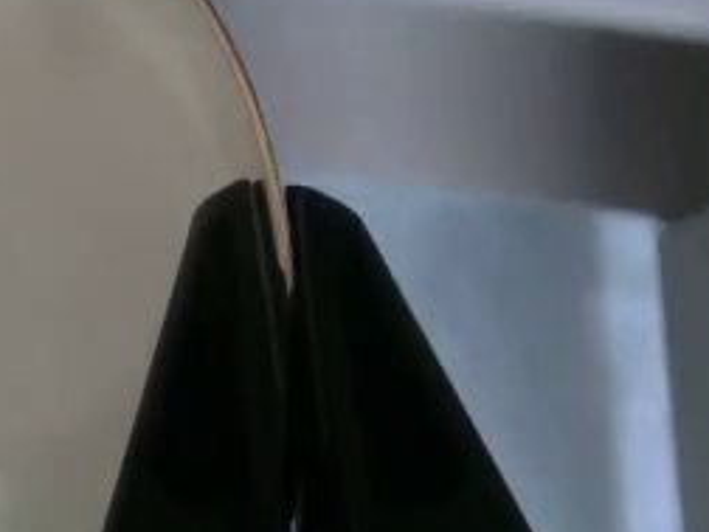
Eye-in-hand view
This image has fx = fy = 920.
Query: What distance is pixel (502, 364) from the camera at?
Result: 730 millimeters.
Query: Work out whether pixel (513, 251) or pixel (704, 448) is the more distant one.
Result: Pixel (513, 251).
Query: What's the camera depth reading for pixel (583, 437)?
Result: 730 millimeters.
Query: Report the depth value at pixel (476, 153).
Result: 643 millimeters.
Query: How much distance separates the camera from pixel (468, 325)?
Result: 730 millimeters.
